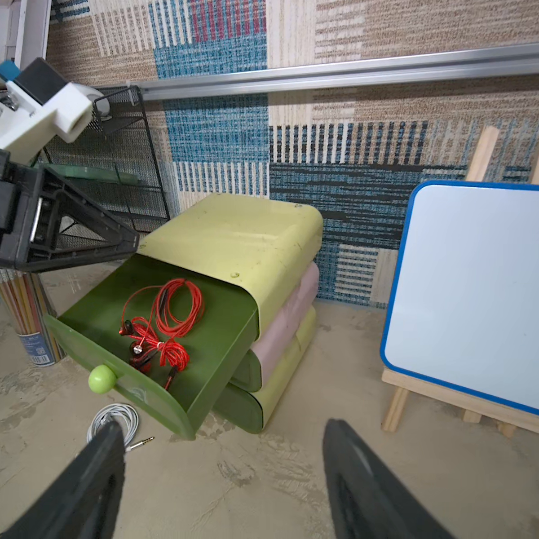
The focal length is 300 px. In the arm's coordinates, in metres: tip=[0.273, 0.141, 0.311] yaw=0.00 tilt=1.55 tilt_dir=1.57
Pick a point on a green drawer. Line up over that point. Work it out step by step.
Green drawer: at (88, 318)
Going straight down, the gripper lands: below the picture
Error right in the picture ≈ -0.176 m
Error up in the picture ≈ 0.231 m
Picture right, in the arm's axes = (cos(yaw), sin(yaw)) = (cos(0.00), sin(0.00)) = (1.000, 0.000)
Picture up, in the arm's axes = (-sin(yaw), cos(yaw)) = (0.000, 1.000)
Move = error right * picture right + error up * picture up = -0.176 * (1.000, 0.000) + 0.231 * (0.000, 1.000) = (-0.176, 0.231) m
Target = tip + move = (0.273, 0.141) + (-0.176, 0.231) = (0.097, 0.372) m
Distance to move = sqrt((-0.176)^2 + 0.231^2) = 0.290 m
Already lined up (within 0.02 m)? 0.290 >= 0.02, so no
